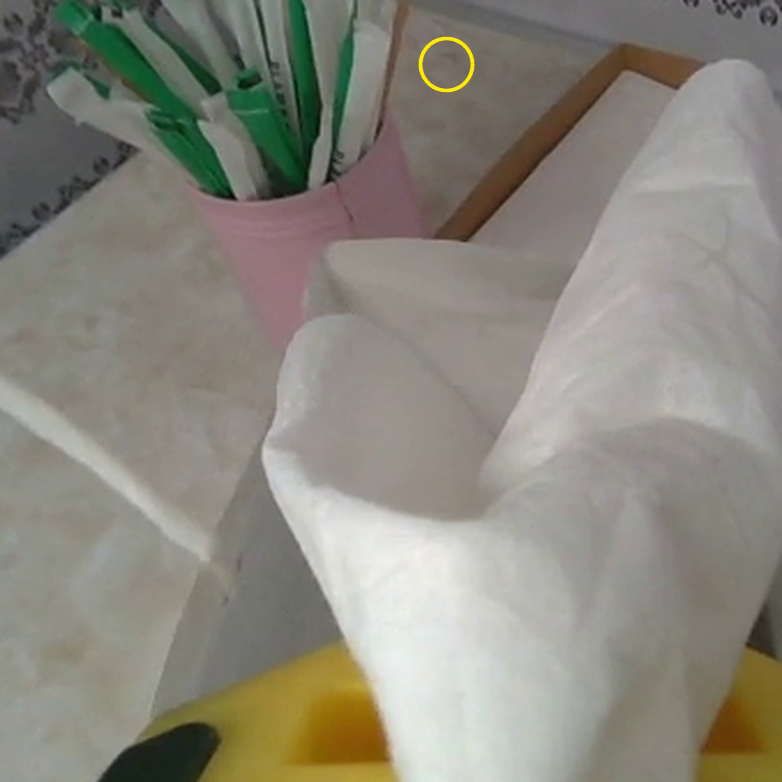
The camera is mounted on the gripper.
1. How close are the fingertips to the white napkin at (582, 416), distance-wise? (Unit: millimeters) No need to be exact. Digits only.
25
